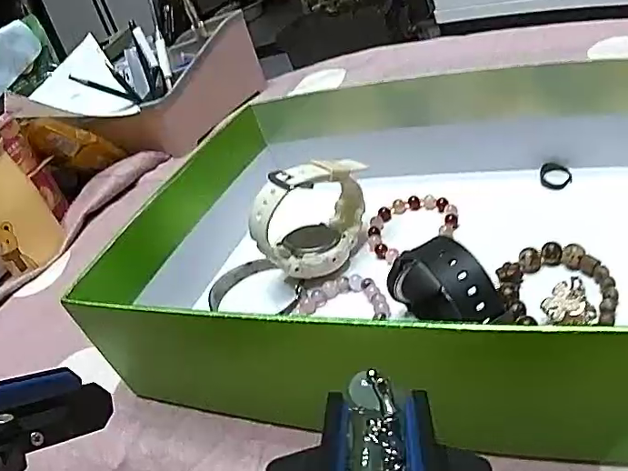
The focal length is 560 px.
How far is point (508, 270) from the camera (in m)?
0.27
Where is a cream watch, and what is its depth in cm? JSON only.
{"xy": [309, 253], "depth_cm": 30.6}
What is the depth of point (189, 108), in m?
0.55
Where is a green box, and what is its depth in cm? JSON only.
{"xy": [607, 396], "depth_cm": 15.9}
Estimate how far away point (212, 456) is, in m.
0.24
